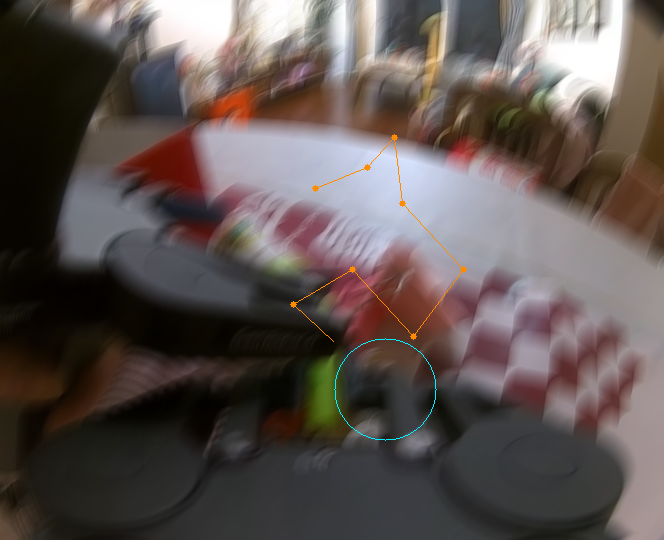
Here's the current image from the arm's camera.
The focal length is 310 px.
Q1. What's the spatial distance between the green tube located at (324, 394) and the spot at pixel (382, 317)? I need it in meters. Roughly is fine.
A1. 0.09

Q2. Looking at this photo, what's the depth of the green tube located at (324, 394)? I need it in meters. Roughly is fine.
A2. 0.12

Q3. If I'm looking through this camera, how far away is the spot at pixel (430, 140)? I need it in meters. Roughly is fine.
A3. 2.12

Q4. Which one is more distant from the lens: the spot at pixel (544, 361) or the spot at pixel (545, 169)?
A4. spot at pixel (545, 169)

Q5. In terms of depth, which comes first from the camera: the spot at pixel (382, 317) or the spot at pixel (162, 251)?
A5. spot at pixel (162, 251)

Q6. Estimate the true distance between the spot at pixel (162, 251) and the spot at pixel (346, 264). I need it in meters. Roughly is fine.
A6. 0.18

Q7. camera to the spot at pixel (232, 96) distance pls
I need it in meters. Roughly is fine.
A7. 2.31

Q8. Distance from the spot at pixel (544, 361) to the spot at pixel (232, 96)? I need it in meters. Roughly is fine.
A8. 2.92

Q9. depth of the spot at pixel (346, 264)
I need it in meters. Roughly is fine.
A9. 0.25

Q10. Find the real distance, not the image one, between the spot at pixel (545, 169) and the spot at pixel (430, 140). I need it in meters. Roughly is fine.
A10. 1.46

